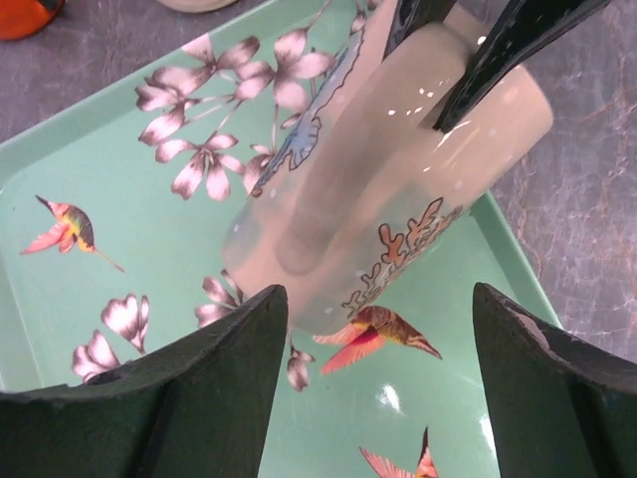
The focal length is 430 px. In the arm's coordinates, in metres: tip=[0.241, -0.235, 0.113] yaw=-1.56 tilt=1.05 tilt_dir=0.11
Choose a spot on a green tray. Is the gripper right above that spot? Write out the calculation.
Green tray: at (80, 161)
Going straight down, the gripper lands at: (409, 300)
Offset right in the image ≈ -0.217 m
Offset up in the image ≈ 0.093 m
Image right, in the arm's axes = (cos(yaw), sin(yaw)) = (cos(-1.56), sin(-1.56)) = (0.011, -1.000)
Image up, in the arm's axes = (-sin(yaw), cos(yaw)) = (1.000, 0.011)
Move = offset right × image right + offset up × image up = -0.217 × (0.011, -1.000) + 0.093 × (1.000, 0.011) = (0.091, 0.218) m
New position = tip + move = (0.241, -0.235) + (0.091, 0.218) = (0.332, -0.017) m
Length of the move = √(0.091² + 0.218²) = 0.236 m
Lined up (within 0.02 m)? 0.236 ≥ 0.02, so no
